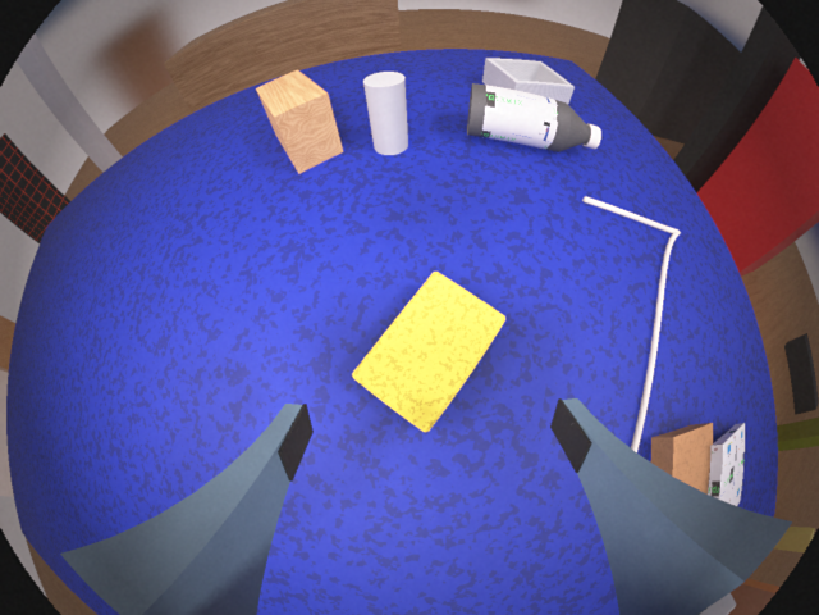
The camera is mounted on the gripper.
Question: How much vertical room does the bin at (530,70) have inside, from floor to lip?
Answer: 3.8 cm

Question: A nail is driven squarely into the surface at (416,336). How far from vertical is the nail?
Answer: 0°

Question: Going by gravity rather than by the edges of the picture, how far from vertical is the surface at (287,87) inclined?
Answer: 90°

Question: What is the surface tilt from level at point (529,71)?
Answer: 90°

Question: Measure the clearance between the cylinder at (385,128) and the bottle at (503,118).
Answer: 6.7 cm

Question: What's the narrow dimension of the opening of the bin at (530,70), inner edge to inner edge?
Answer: 8.0 cm

